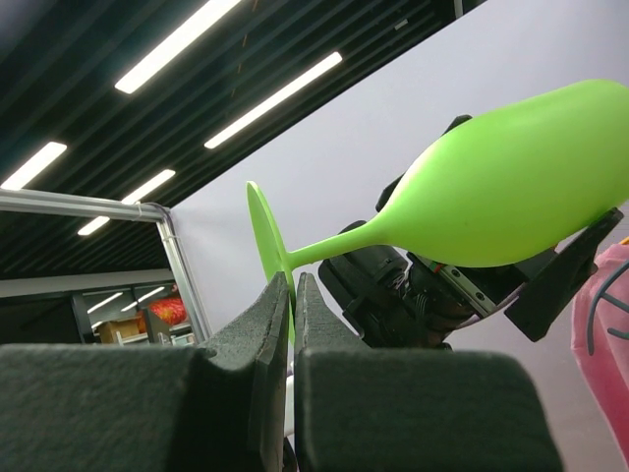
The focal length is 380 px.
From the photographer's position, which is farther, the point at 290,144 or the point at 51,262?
the point at 51,262

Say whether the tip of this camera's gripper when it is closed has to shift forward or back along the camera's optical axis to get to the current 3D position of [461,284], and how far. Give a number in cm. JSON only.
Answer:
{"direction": "forward", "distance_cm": 9.5}

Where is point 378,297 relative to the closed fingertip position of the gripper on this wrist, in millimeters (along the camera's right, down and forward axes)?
(65, 36, 182)

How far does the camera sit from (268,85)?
8.320ft

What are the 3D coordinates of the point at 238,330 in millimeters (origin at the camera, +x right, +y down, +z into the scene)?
(-17, 23, 90)

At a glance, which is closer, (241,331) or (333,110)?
(241,331)

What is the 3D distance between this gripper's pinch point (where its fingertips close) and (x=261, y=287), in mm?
723

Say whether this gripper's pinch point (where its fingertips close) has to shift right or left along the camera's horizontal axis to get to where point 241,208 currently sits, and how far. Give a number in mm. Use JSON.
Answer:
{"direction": "left", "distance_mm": 156}

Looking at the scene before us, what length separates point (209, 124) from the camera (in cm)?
268.6

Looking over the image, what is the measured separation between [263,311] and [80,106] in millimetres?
2389

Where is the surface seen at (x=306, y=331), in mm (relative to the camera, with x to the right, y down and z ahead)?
(-1, 23, 89)

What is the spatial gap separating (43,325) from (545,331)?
16.373 feet

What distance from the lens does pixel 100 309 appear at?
13.871ft

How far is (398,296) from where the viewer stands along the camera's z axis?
322 millimetres

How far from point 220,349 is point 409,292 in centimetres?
24.7

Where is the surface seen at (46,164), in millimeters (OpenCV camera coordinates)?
(-1615, -420, 2306)

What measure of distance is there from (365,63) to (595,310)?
2721 millimetres

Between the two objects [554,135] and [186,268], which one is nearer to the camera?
[554,135]

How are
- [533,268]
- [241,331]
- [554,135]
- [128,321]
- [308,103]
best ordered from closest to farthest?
1. [241,331]
2. [554,135]
3. [533,268]
4. [308,103]
5. [128,321]

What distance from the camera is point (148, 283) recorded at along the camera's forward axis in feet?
14.623

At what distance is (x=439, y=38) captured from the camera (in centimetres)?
70.9

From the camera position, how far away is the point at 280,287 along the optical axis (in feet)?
0.416

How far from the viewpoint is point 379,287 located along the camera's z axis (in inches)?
12.93

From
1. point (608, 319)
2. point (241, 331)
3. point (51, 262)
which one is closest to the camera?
point (241, 331)

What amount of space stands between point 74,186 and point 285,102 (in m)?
1.625

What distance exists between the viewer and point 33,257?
345.3 centimetres

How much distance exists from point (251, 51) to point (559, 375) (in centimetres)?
215.4
